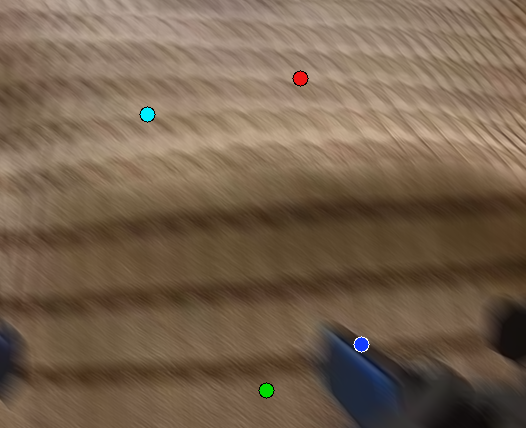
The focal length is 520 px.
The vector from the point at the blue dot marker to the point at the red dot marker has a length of 16.2 centimeters.
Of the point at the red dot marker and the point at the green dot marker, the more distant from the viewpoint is the point at the red dot marker.
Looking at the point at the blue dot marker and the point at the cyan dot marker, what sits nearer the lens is the point at the blue dot marker.
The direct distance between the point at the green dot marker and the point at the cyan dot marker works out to 12.9 centimeters.
